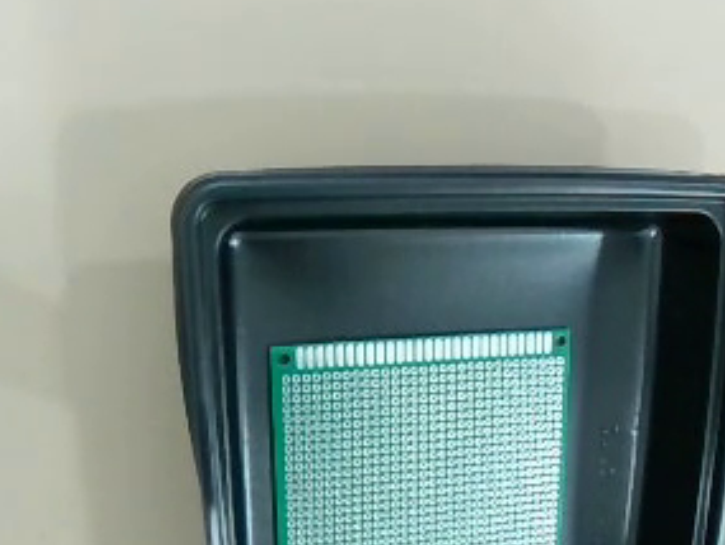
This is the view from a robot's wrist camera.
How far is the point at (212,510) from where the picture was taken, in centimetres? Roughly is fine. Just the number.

19

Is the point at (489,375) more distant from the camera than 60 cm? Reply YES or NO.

NO

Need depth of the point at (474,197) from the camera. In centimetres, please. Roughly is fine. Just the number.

19

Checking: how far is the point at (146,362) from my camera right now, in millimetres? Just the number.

215

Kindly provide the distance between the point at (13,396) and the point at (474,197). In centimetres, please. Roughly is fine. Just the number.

12

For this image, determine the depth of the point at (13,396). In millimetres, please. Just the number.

207

